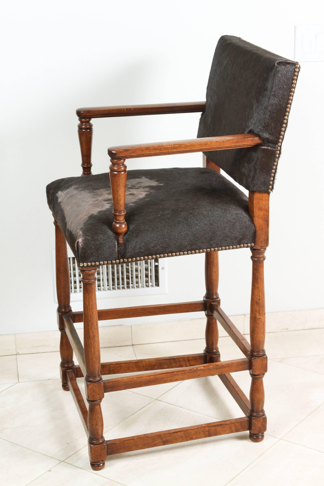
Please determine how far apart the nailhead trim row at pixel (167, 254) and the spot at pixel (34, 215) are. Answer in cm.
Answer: 87 centimetres.
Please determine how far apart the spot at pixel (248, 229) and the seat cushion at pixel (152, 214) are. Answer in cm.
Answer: 29 centimetres.
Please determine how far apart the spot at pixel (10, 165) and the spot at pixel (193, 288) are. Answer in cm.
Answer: 85 centimetres.
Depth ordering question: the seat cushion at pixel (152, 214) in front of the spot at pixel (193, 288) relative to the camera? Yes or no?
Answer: Yes.
